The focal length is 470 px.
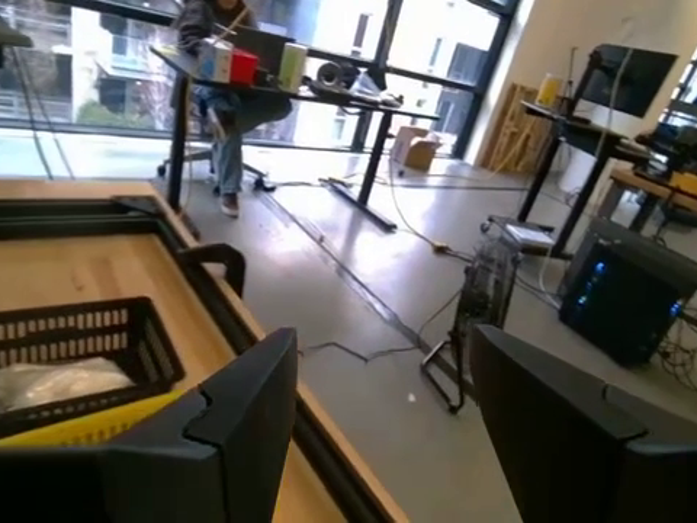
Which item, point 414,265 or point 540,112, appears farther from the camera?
point 540,112

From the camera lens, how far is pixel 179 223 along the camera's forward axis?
65.5 centimetres

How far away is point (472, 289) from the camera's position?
5.787 ft

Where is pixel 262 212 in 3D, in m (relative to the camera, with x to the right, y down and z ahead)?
(-0.542, -0.305, 2.950)

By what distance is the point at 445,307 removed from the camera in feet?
8.036

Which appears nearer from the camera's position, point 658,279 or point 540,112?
point 658,279

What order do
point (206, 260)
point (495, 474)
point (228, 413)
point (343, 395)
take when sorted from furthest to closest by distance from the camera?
point (343, 395) → point (495, 474) → point (206, 260) → point (228, 413)

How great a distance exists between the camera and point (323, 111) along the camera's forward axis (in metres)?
4.152

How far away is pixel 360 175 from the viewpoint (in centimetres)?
400.2

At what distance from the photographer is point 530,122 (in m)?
5.355

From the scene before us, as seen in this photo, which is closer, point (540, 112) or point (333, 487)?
point (333, 487)

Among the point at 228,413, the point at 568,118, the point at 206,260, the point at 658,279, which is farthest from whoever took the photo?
the point at 568,118

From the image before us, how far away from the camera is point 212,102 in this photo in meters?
2.407

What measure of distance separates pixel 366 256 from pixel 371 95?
958 millimetres

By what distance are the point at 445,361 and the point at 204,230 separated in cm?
145.4

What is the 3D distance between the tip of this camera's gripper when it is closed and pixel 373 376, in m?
1.757

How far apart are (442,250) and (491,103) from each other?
2709 mm

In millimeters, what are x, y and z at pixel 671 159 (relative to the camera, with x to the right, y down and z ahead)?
(1837, -582, 2648)

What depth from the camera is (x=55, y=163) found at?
2731 mm

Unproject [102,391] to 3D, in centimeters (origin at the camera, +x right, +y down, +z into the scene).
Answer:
(-17.0, 9.0, 32.2)

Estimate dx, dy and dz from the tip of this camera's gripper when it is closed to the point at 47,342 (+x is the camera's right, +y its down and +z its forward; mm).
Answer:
(-258, 48, 273)

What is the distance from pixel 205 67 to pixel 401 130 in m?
2.820

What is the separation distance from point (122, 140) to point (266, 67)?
157.8cm

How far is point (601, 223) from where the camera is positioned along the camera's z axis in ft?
8.689

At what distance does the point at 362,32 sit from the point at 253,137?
4.265ft

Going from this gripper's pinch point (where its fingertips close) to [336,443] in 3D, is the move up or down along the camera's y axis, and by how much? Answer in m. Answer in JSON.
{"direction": "down", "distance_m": 0.128}

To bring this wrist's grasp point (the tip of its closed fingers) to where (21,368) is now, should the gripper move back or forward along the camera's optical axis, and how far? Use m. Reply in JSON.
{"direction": "forward", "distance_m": 0.243}
